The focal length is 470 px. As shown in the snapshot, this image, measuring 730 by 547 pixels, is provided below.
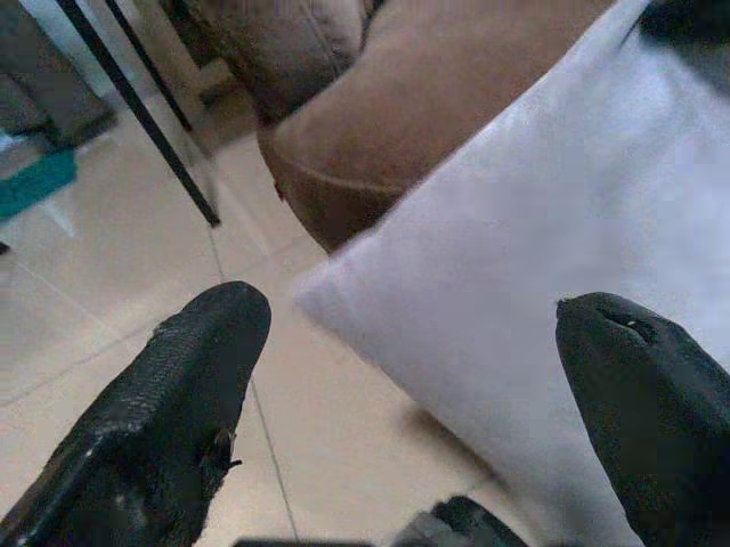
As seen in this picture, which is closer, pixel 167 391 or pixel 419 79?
pixel 167 391

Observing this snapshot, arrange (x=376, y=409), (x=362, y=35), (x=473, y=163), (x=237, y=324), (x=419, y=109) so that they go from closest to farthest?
(x=237, y=324)
(x=473, y=163)
(x=419, y=109)
(x=362, y=35)
(x=376, y=409)

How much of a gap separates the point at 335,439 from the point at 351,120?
411mm

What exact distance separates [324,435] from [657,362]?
0.60 m

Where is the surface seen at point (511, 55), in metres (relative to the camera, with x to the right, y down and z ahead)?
(0.108, -0.170, 0.352)

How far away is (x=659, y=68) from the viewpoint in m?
0.20

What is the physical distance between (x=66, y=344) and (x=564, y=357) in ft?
3.39

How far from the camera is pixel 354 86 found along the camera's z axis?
435 mm

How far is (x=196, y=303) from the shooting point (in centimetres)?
8.3

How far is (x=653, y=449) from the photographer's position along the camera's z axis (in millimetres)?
72

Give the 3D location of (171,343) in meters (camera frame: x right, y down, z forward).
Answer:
(-0.030, 0.010, 0.070)

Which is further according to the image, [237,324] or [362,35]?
[362,35]

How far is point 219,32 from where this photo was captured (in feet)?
1.31

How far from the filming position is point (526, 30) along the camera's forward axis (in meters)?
0.36

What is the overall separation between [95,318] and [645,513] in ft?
3.42

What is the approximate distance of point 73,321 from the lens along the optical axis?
942 mm

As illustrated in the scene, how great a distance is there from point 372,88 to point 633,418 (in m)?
0.40

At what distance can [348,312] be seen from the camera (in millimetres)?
317

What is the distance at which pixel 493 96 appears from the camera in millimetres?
340

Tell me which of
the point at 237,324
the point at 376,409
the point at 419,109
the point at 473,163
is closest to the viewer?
the point at 237,324

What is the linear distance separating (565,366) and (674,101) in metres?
0.16

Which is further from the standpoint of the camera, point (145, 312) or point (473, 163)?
point (145, 312)

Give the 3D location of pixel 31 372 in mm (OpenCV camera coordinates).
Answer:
(-653, 184, 885)
